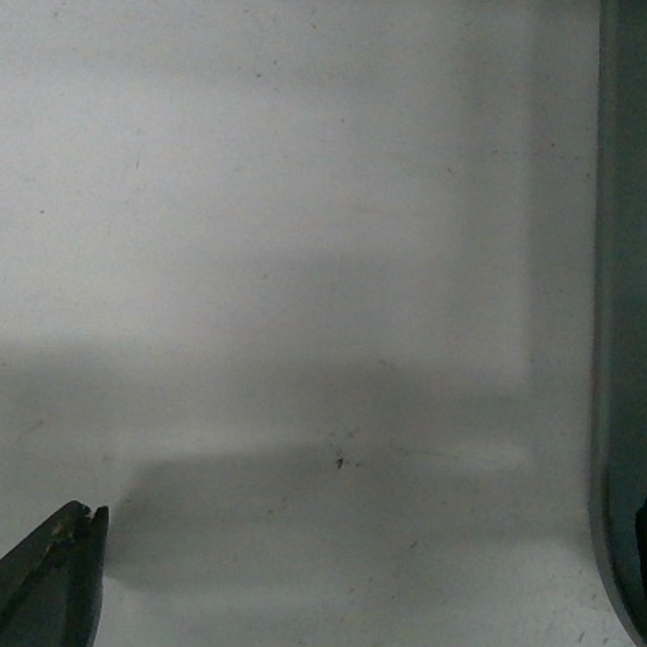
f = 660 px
What lateral offset do the fingertips have to make up to be aligned with the tray at x=259, y=288?
My estimate is 0.017 meters left.
With 0.061 meters more along my pointing direction, would I still be short of the tray at x=259, y=288?
nope
